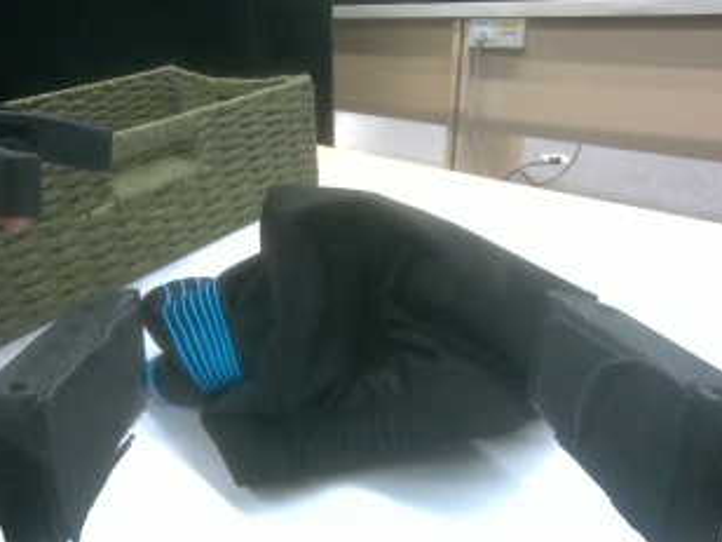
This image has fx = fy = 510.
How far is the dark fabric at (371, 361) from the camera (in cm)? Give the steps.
True span ~ 13.0 cm
Opposite edges: (339, 190), (390, 458)
Span in the image = sqrt((390 - 339)**2 + (458 - 190)**2) = 273 px
Distance from the camera = focal length * true span / span in the image = 510 * 13.0 / 273 = 24.3 cm
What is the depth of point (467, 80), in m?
1.735
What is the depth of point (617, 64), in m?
1.412
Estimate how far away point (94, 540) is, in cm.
23.6
